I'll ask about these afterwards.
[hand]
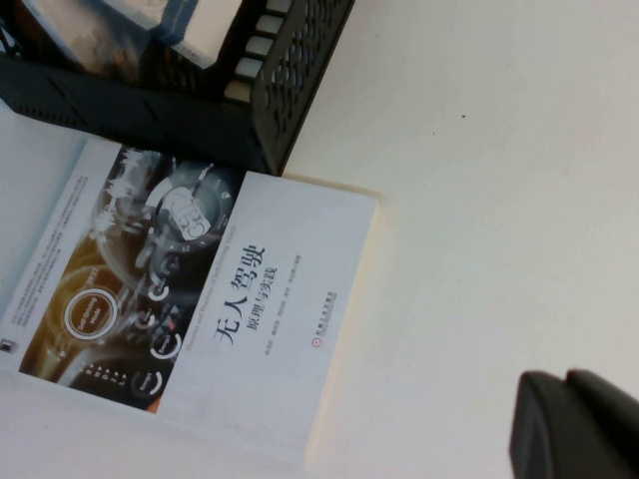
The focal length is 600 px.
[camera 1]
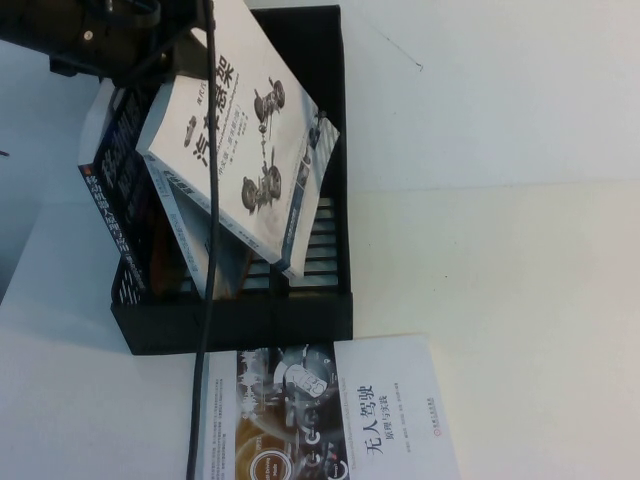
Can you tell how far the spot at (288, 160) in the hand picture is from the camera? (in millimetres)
I'd estimate 484 millimeters.
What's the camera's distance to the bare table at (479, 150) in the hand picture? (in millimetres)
Estimated at 465 millimeters.
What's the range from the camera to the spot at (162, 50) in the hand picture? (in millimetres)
Looks like 429 millimeters.
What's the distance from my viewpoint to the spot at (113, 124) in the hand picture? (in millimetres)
Around 476 millimeters.
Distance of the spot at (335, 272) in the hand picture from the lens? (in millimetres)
The camera is 431 millimeters from the spot at (335, 272) in the hand picture.
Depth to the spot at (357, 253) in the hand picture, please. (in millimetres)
Close to 435 millimeters.
